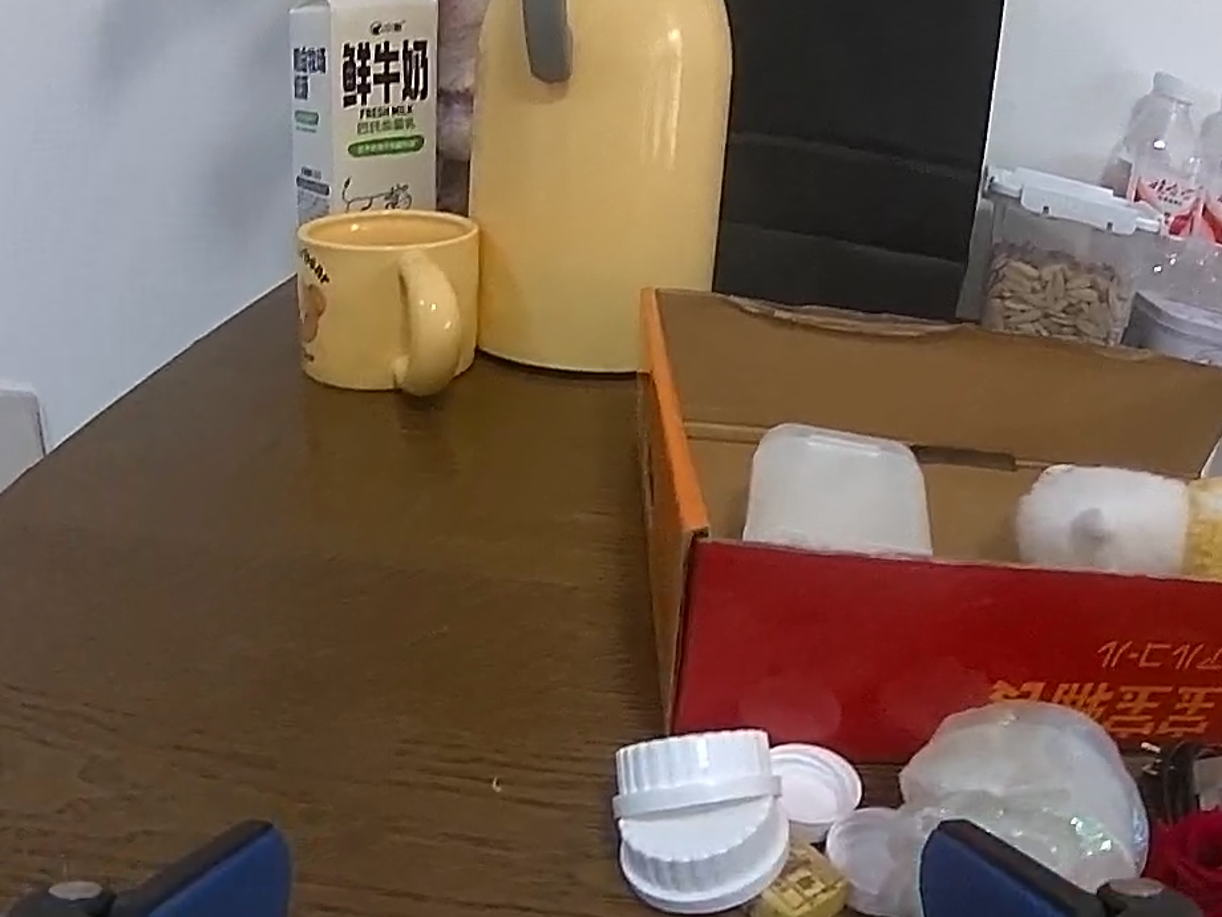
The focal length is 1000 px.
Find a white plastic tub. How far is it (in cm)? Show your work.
Pixel: (837, 489)
Edge pixels: (749, 480), (926, 501)
Span in the image = sqrt((926 - 749)^2 + (501 - 480)^2) = 178 px
Real span: about 6.4 cm
Depth = focal length * real span / span in the image = 1000 * 6.4 / 178 = 36.0 cm
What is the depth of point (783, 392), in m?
0.451
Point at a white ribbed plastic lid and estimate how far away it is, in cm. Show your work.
Pixel: (692, 821)
Edge pixels: (623, 873), (789, 846)
Span in the image = sqrt((789 - 623)^2 + (873 - 846)^2) = 168 px
Real span: about 3.9 cm
Depth = focal length * real span / span in the image = 1000 * 3.9 / 168 = 23.2 cm
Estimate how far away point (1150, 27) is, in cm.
58.1
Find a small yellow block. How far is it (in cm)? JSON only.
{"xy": [804, 896], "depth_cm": 22.1}
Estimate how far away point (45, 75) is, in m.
0.700
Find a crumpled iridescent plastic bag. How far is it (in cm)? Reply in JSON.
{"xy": [1027, 792], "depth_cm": 19.2}
